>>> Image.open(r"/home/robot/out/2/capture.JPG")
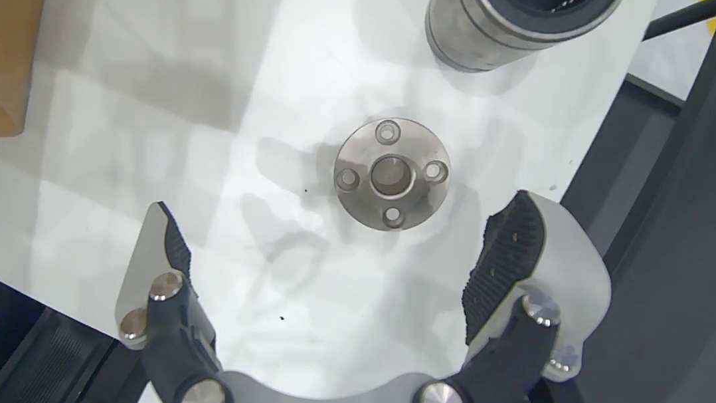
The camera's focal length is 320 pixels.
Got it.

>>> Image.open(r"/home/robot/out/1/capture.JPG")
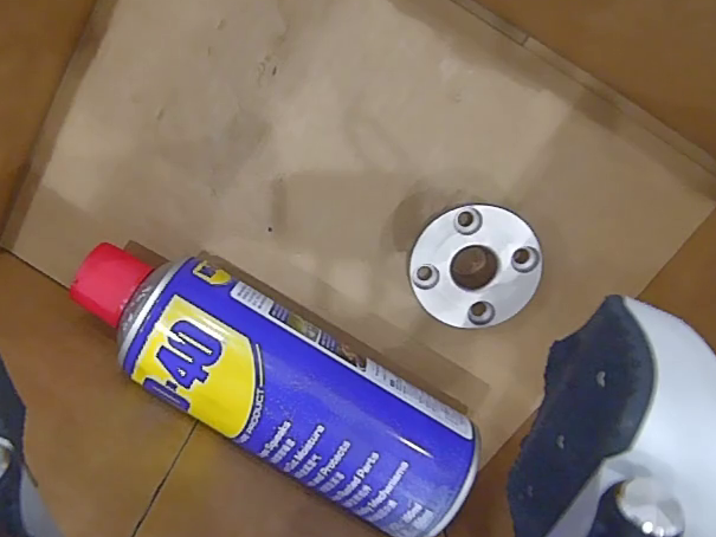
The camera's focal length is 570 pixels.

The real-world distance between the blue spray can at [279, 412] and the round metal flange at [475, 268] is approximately 106 millimetres.
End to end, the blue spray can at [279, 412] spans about 193 millimetres.
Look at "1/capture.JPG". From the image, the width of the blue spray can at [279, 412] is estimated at 61 millimetres.
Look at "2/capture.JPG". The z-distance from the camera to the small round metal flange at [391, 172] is 156 millimetres.
